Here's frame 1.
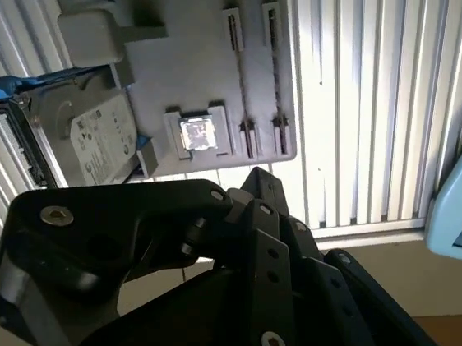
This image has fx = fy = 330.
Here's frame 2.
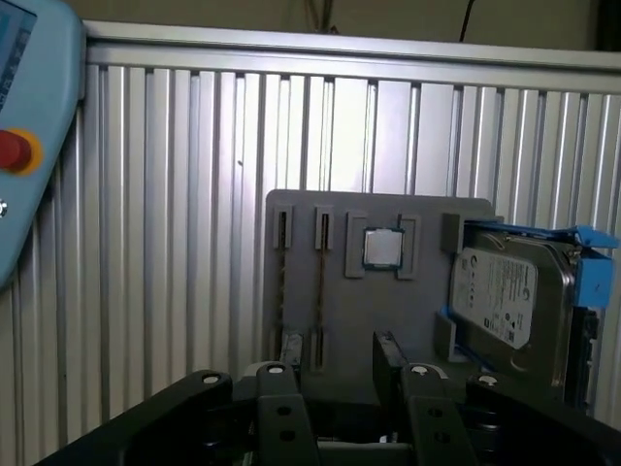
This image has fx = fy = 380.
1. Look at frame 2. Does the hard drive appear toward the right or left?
right
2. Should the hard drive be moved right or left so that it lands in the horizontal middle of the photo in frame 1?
right
